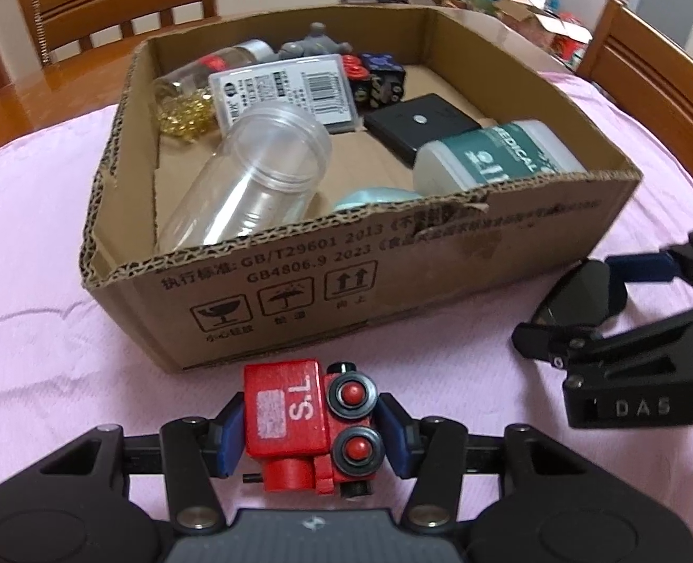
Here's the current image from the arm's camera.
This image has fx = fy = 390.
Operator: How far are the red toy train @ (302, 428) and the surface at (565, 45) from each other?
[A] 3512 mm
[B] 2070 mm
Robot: A
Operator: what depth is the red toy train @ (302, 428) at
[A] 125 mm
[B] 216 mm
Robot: A
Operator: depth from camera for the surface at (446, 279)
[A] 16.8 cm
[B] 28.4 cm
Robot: A
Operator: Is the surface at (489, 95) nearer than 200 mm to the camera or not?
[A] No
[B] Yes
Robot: A
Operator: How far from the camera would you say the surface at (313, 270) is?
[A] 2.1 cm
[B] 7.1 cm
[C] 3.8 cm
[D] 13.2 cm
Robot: D
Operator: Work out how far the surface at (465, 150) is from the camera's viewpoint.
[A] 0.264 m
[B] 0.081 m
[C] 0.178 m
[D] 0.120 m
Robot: C
